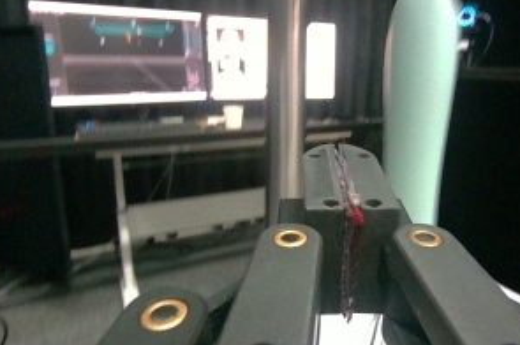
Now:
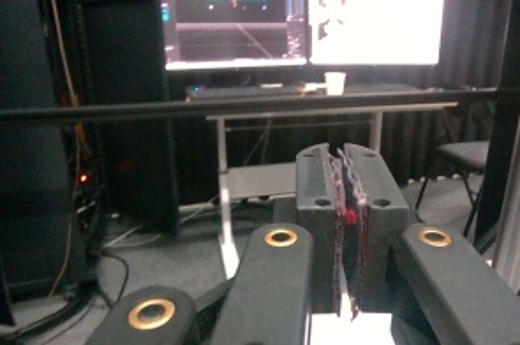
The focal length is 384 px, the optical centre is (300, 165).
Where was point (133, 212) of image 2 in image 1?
[15, 261]
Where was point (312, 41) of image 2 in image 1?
[213, 76]
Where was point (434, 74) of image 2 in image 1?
[332, 107]
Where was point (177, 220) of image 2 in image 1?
[69, 268]
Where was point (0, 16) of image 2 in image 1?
out of view
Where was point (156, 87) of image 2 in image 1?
[40, 123]
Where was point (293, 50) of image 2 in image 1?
[193, 84]
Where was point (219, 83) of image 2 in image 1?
[114, 118]
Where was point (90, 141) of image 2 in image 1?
out of view
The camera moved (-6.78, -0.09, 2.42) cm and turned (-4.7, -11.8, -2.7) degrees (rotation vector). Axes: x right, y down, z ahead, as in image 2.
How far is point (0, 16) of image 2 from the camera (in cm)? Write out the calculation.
In image 1: out of view, so can't triangulate
Estimated depth ≈ 111.6 cm
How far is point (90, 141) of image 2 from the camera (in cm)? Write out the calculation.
In image 1: out of view, so can't triangulate
Estimated depth ≈ 187.7 cm
